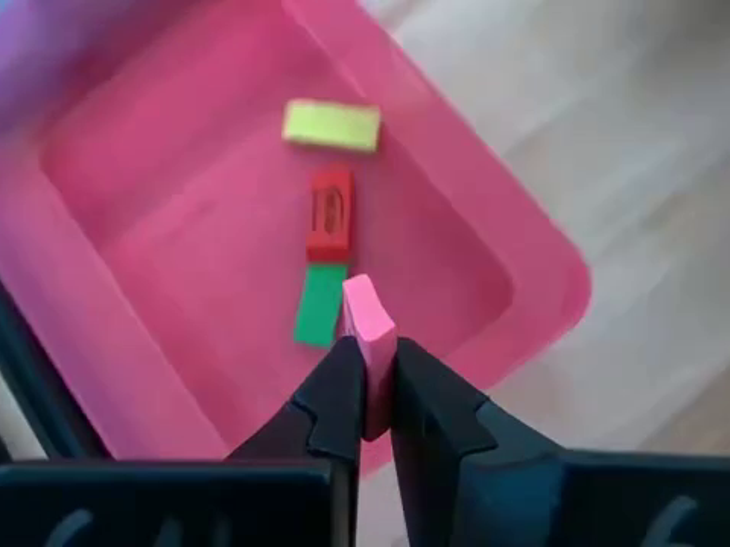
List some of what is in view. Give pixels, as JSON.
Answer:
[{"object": "pink eraser", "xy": [368, 322]}]

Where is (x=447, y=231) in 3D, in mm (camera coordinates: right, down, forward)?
(40, -21, 247)

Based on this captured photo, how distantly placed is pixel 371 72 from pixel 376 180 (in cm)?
5.7

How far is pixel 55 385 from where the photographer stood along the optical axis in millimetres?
247

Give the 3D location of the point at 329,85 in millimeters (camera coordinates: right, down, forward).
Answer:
(-19, -99, 260)

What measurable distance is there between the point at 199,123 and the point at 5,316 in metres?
0.148

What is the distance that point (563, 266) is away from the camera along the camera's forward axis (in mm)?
240

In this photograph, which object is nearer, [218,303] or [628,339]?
[628,339]

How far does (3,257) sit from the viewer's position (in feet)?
0.854

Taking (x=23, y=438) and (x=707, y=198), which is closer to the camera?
(x=707, y=198)

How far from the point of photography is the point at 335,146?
25.3 cm

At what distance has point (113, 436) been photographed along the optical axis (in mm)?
249

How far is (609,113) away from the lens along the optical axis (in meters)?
0.244

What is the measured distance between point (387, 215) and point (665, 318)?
5.42 inches

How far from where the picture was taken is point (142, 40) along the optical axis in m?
0.268

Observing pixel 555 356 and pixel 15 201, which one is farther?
pixel 15 201

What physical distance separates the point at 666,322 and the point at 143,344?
0.259 m

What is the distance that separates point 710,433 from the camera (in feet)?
0.747
